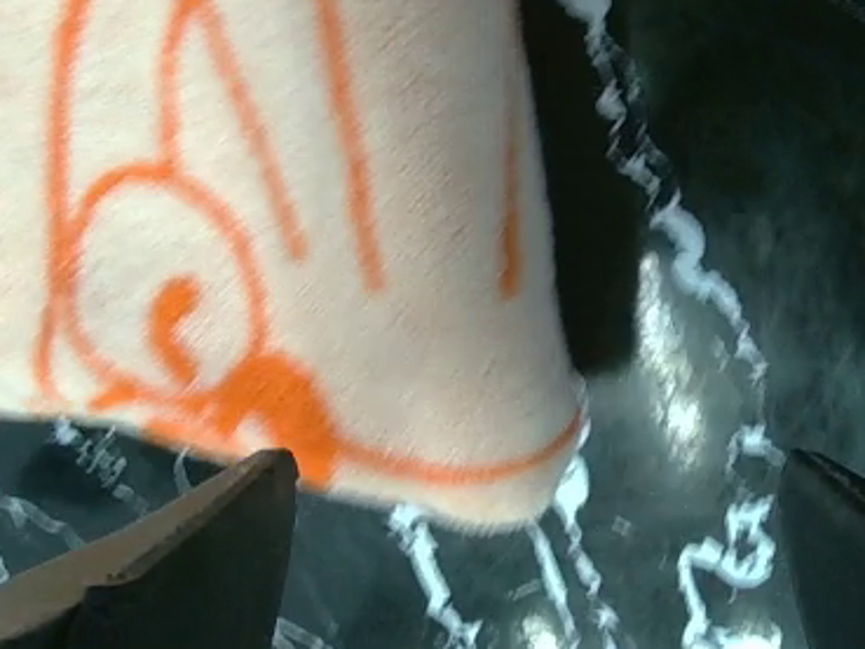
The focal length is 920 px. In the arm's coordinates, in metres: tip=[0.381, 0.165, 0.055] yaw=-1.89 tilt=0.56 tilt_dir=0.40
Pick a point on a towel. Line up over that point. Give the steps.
Towel: at (165, 155)
Where the gripper would land: (620, 360)
Error right in the picture ≈ -0.083 m
Error up in the picture ≈ 0.040 m
Picture right, in the arm's axes = (cos(yaw), sin(yaw)) = (cos(-1.89), sin(-1.89)) = (-0.314, -0.949)
Picture up, in the arm's axes = (-sin(yaw), cos(yaw)) = (0.949, -0.314)
Move = error right * picture right + error up * picture up = -0.083 * (-0.314, -0.949) + 0.040 * (0.949, -0.314) = (0.064, 0.066) m
Goal = tip + move = (0.381, 0.165) + (0.064, 0.066) = (0.445, 0.231) m
Length of the move = sqrt(0.064^2 + 0.066^2) = 0.092 m
Lined up to begin with (within 0.02 m)? 0.092 >= 0.02, so no
